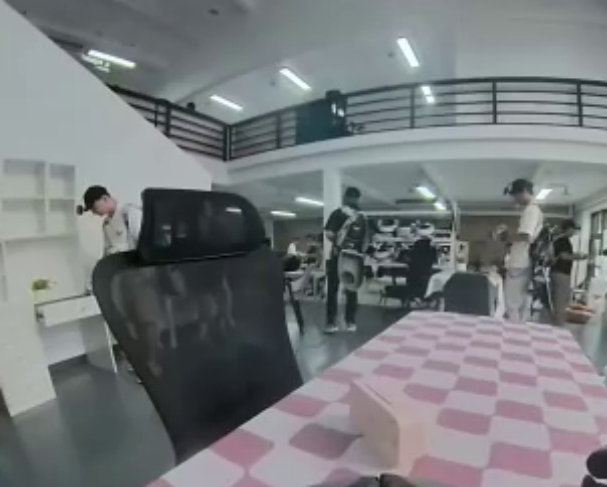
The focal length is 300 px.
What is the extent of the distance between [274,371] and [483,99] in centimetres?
598.8

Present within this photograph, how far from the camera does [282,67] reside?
827.8 cm

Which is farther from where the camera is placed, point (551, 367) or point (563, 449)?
point (551, 367)

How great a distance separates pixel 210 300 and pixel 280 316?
256 mm

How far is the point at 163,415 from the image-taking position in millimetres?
650

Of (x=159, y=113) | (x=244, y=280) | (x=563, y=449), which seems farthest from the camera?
(x=159, y=113)

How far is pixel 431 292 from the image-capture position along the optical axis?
2911 mm

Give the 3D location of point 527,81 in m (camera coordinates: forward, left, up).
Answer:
(4.441, -3.693, 3.151)

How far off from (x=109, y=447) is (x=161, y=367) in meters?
1.947

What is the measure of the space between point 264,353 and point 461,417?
0.641 meters

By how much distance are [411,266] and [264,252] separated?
4.372 m

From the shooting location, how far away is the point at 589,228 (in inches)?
235.86

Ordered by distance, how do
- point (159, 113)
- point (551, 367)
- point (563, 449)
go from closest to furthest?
point (563, 449) → point (551, 367) → point (159, 113)

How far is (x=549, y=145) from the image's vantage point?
4.105 meters

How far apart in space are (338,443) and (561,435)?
0.384m

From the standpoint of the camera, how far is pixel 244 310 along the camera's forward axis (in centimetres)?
91.0

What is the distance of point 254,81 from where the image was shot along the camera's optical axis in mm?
8964

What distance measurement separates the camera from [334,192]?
6.345m

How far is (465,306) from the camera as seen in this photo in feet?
8.309

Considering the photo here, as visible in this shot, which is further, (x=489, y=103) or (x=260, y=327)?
(x=489, y=103)

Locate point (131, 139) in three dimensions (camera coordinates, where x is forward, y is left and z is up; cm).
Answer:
(393.0, 221.0, 138.2)

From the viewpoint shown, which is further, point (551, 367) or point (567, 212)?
point (567, 212)

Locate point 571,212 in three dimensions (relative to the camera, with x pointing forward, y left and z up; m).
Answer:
(6.399, -7.020, 1.284)
